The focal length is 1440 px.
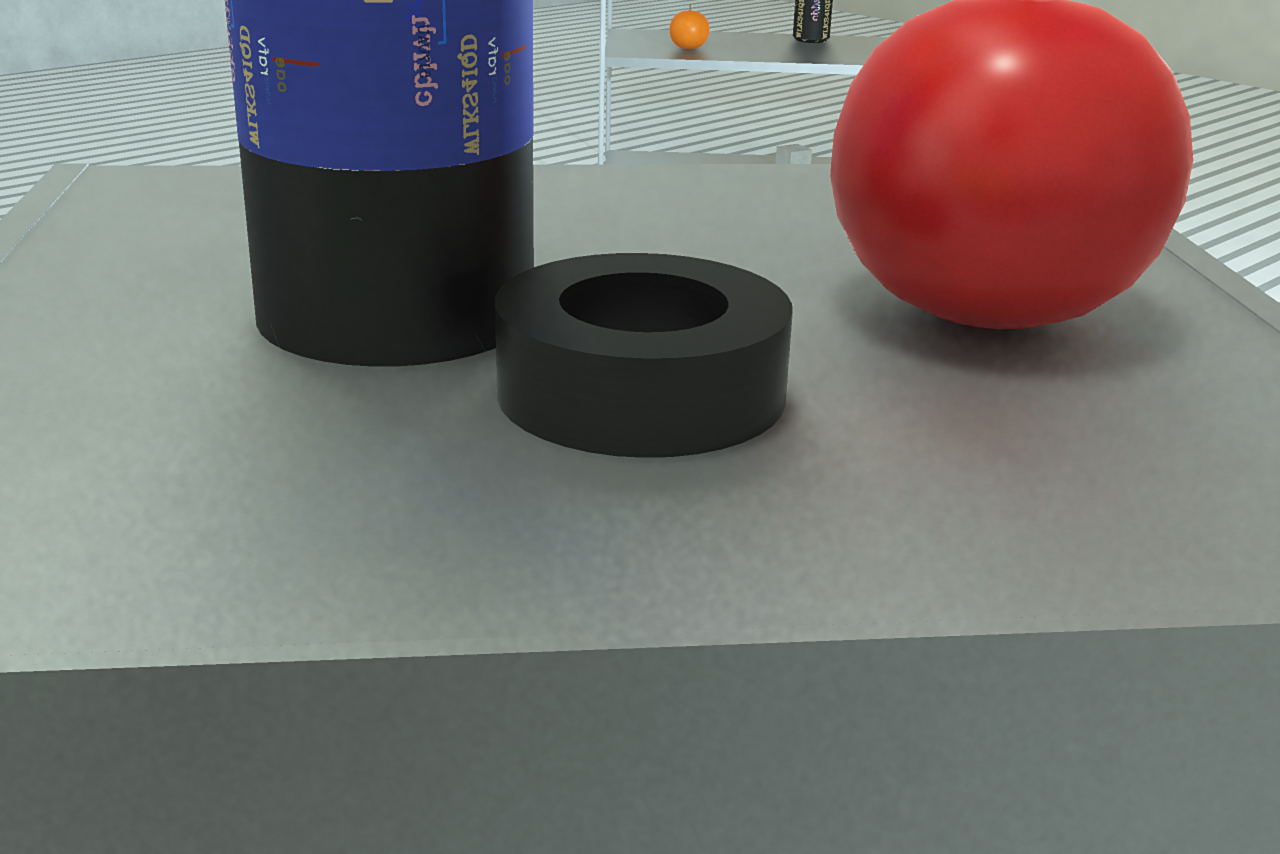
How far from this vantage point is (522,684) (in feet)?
0.660

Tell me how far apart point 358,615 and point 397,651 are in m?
0.011

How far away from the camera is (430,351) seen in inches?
11.34

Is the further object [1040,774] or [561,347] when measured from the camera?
[561,347]

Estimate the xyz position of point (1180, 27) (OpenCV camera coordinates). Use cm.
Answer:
(121.5, -89.8, 322.9)

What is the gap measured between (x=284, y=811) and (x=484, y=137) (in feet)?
0.437

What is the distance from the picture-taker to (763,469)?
0.823 ft

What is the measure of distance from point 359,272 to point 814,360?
93mm

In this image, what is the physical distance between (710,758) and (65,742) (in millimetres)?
90

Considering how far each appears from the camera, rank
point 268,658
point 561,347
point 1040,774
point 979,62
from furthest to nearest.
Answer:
point 979,62
point 561,347
point 1040,774
point 268,658

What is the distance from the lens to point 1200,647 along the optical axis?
0.211 meters

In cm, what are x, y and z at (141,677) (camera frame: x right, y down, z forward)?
(-6.7, 3.4, 19.4)

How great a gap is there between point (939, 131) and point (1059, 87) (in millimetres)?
23

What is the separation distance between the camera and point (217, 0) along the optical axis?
3.196m

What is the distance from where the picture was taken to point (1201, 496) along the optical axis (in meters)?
0.246

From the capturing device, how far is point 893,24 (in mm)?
3735

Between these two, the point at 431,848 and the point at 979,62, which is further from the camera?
the point at 979,62

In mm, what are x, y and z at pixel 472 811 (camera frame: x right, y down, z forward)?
(-24, 56, 210)

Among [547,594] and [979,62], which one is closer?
[547,594]

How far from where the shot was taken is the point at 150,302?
0.316 metres

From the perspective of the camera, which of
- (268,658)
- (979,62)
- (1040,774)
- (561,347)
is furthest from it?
(979,62)

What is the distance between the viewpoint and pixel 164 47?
10.325 ft

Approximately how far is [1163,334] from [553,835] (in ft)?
0.596
